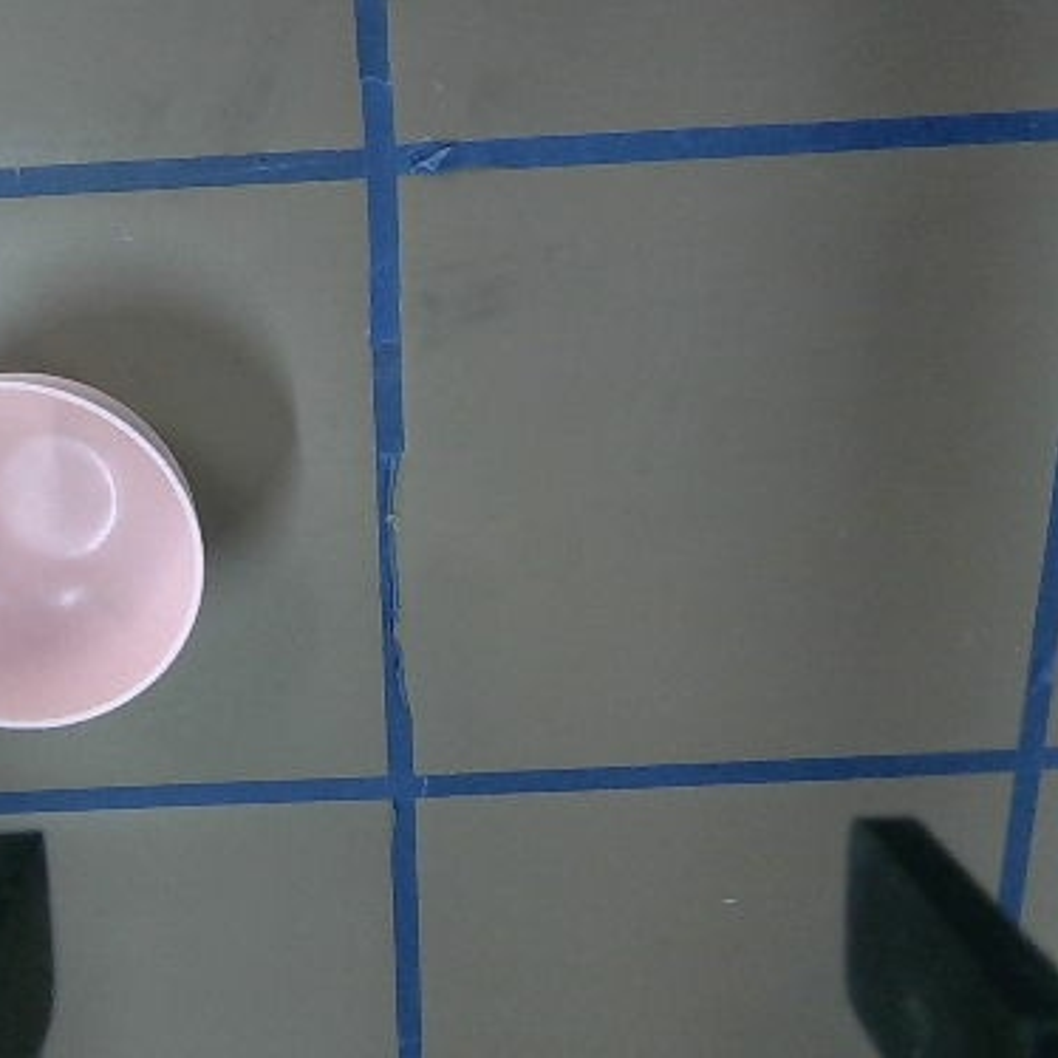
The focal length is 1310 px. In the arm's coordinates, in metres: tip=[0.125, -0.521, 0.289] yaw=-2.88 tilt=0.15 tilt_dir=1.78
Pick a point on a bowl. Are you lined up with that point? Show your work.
Bowl: pixel (12, 547)
Going straight down, the gripper lands at: (388, 338)
Gap right in the picture ≈ -0.135 m
Gap up in the picture ≈ -0.074 m
Picture right, in the arm's axes = (cos(yaw), sin(yaw)) = (cos(-2.88), sin(-2.88)) = (-0.966, -0.259)
Picture up, in the arm's axes = (-sin(yaw), cos(yaw)) = (0.259, -0.966)
Move = gap right × picture right + gap up × picture up = -0.135 × (-0.966, -0.259) + (-0.074) × (0.259, -0.966) = (0.111, 0.106) m
New position = tip + move = (0.125, -0.521) + (0.111, 0.106) = (0.236, -0.415) m
Distance to move = √(0.111² + 0.106²) = 0.153 m
Lined up (within 0.02 m)? 0.153 ≥ 0.02, so no
